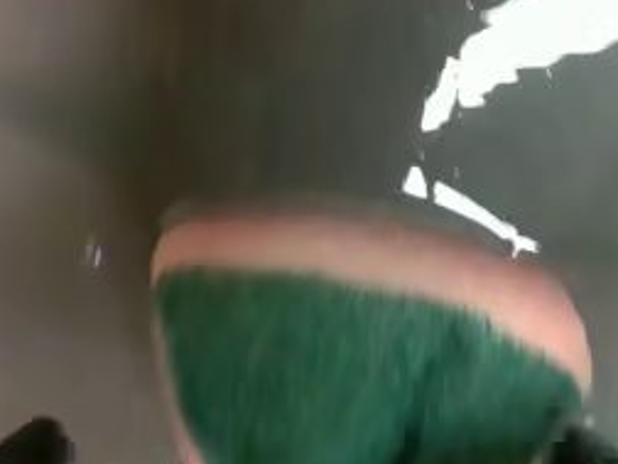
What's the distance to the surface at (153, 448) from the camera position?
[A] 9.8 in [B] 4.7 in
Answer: B
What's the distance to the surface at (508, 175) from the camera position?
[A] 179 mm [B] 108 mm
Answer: B
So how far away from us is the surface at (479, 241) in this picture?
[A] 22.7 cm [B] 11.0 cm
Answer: B
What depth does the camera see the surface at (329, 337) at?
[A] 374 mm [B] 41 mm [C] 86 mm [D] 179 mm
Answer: C
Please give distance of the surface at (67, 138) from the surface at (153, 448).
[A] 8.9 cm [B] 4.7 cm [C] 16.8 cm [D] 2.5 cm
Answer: B
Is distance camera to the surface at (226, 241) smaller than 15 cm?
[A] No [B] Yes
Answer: B
